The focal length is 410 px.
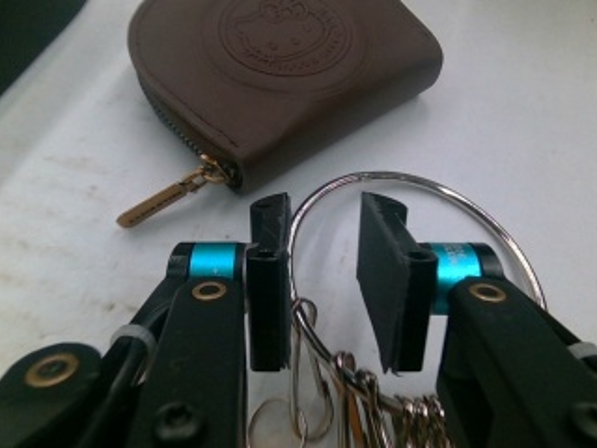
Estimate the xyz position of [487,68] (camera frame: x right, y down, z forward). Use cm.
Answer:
(8.9, -7.4, 19.2)

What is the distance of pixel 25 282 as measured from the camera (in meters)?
0.122

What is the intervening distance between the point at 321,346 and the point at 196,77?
0.094m

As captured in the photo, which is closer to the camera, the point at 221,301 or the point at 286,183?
the point at 221,301

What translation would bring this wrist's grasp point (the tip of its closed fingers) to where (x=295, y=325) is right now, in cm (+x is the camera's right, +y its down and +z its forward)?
(-0.8, 2.3, 0.8)

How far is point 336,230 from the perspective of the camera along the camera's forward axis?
14.4cm

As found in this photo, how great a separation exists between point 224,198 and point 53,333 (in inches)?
2.65

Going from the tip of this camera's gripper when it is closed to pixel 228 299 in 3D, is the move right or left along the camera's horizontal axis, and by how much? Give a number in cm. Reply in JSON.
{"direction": "left", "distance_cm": 1.9}

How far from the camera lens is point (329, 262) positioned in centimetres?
13.8

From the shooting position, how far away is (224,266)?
0.273 ft

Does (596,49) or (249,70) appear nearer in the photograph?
(249,70)

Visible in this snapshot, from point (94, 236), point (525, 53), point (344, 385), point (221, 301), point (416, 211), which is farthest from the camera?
point (525, 53)

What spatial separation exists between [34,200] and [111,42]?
7.9cm

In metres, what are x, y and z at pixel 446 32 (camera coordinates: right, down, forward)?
(0.073, -0.094, 0.200)

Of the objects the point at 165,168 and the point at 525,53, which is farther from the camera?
the point at 525,53

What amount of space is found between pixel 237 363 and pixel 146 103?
0.132 m

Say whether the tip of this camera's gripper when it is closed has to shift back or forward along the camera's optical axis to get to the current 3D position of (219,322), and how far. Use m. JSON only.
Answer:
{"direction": "back", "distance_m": 0.049}

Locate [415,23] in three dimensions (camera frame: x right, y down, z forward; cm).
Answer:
(4.5, -7.8, 15.7)

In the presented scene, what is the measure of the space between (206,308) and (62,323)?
0.076 metres

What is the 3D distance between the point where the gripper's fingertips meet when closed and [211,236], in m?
0.043

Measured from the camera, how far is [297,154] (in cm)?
13.9

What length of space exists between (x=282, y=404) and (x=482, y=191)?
0.109 m

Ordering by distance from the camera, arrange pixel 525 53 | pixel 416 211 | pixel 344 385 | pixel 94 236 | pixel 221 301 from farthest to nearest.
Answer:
1. pixel 525 53
2. pixel 416 211
3. pixel 94 236
4. pixel 344 385
5. pixel 221 301

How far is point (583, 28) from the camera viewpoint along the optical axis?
21.6 centimetres

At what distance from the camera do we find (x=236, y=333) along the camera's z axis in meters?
0.062

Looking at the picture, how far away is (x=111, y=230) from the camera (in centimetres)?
13.3

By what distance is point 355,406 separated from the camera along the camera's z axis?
3.87 inches
